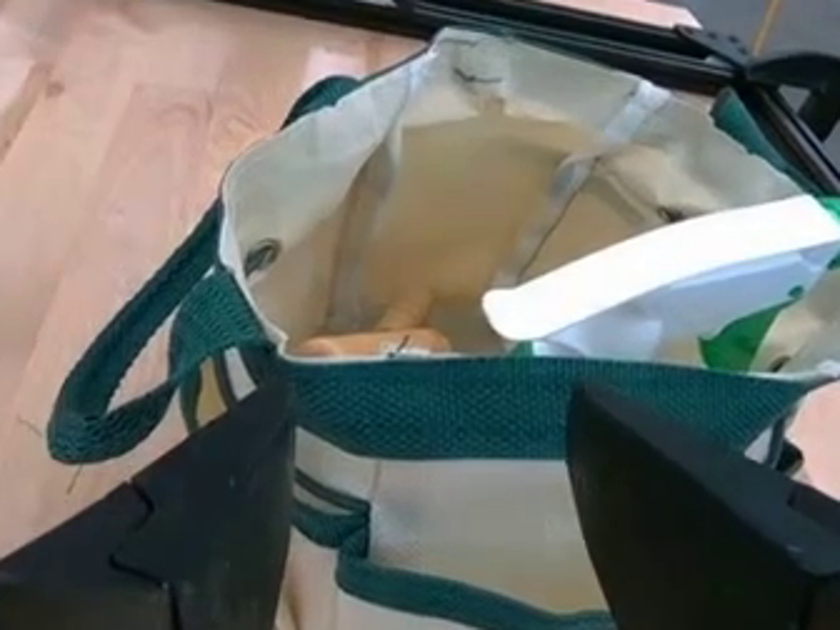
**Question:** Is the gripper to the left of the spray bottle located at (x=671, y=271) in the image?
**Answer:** yes

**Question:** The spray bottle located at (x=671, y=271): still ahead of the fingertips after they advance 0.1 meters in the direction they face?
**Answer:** no

